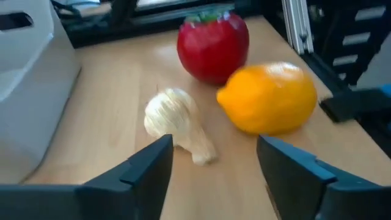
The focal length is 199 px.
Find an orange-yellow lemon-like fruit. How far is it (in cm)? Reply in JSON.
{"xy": [268, 97], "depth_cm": 13.0}
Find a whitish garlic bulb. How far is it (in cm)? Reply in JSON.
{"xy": [174, 119], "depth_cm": 14.0}
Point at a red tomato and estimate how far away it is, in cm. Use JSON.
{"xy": [212, 45], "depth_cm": 17.1}
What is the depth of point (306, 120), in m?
0.15
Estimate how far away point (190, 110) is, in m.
0.15
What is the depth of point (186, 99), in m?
0.15
